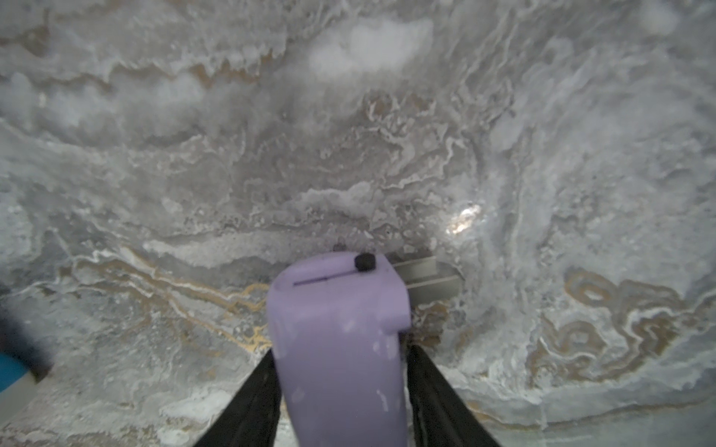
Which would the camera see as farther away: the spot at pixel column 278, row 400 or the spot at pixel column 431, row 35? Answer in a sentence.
The spot at pixel column 278, row 400 is further away.
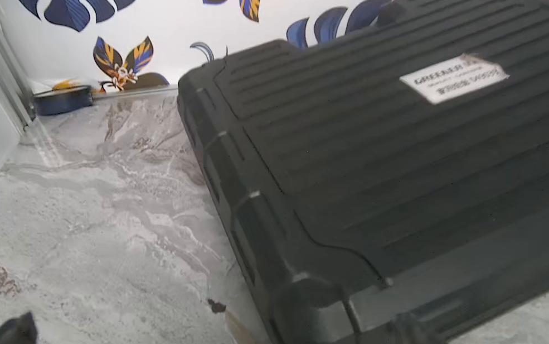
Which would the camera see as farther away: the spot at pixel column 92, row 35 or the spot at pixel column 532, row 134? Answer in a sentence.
The spot at pixel column 92, row 35 is further away.
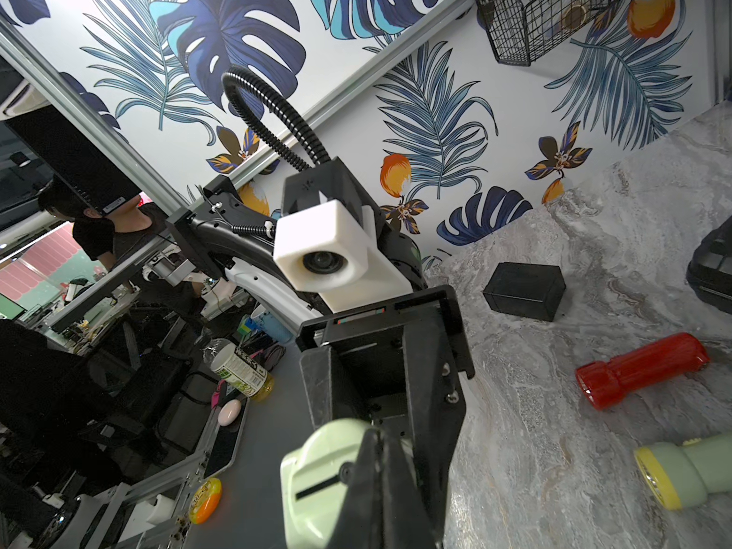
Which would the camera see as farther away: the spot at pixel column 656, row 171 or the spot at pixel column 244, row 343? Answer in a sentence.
The spot at pixel column 244, row 343 is further away.
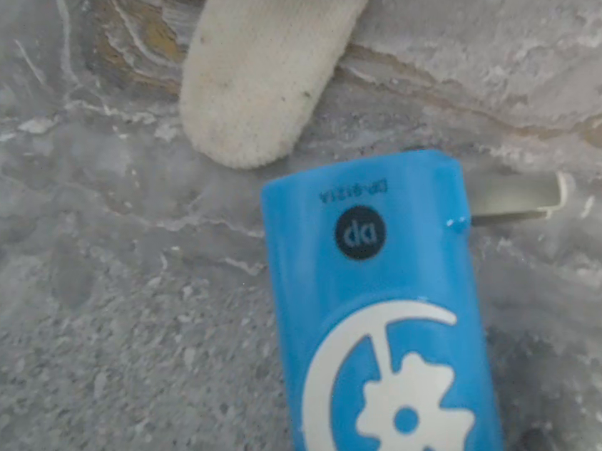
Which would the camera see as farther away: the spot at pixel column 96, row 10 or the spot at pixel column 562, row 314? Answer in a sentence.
The spot at pixel column 96, row 10 is further away.
